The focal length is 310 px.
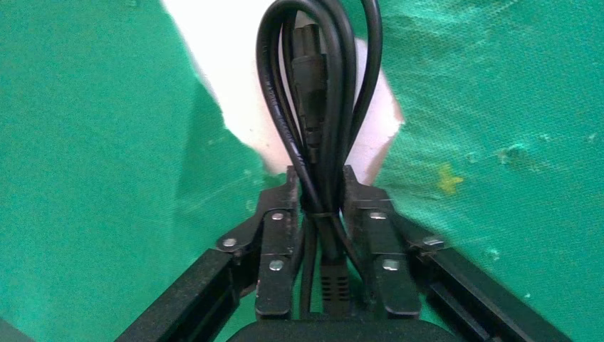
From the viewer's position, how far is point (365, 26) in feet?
0.497

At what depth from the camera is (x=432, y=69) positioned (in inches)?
5.85

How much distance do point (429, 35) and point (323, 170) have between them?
3.17 inches

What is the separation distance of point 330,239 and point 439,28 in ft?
0.363

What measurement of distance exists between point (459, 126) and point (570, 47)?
0.052 m

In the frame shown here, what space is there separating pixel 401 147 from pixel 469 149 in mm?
33

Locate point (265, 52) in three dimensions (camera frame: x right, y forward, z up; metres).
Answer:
(-0.017, 0.143, 0.057)

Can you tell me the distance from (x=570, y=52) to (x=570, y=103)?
0.071ft

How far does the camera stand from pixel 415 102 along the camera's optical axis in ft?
0.511

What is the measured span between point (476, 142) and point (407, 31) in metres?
0.063

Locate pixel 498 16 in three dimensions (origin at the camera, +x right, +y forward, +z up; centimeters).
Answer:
(8.5, 13.4, 6.9)

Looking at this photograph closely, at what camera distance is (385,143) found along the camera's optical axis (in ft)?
0.549

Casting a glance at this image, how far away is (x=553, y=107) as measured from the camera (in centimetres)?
13.8

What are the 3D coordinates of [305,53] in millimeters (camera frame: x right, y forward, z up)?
(1, 140, 55)

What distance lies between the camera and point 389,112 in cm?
16.1

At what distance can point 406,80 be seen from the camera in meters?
0.154

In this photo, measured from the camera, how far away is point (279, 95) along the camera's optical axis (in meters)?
0.149

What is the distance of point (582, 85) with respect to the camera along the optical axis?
13.3 cm
